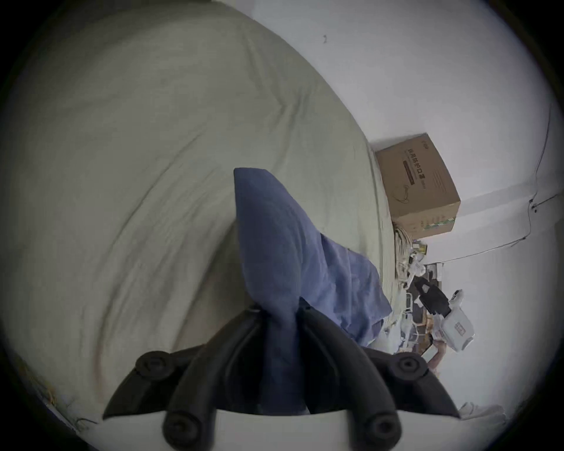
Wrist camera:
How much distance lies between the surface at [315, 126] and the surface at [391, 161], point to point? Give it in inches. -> 39.8
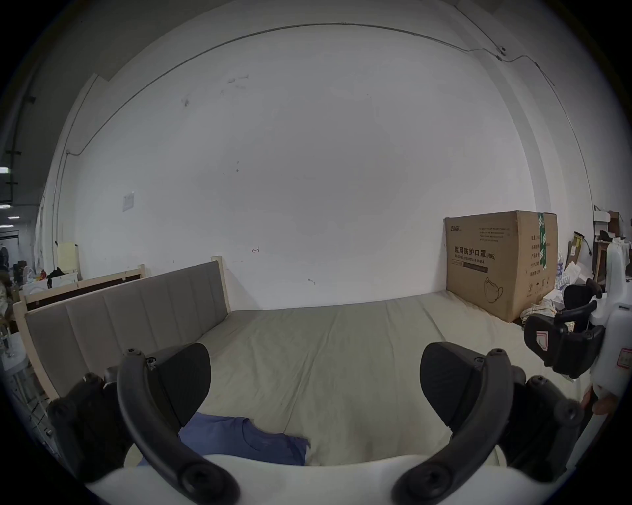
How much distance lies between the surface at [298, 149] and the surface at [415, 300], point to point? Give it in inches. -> 46.4
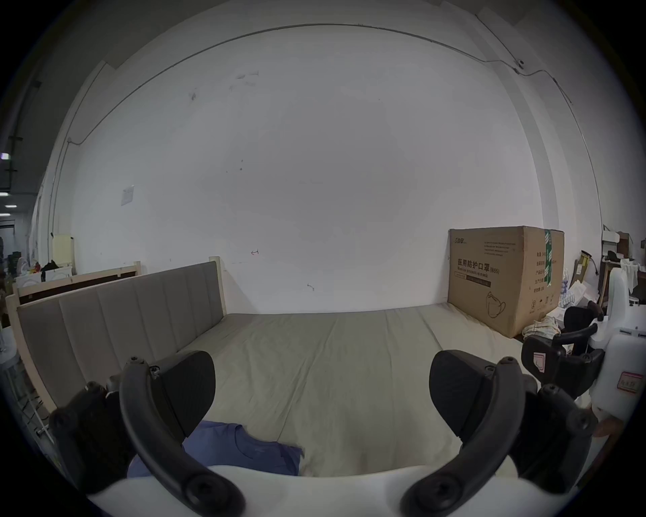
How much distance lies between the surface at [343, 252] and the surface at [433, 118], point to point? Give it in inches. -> 46.6
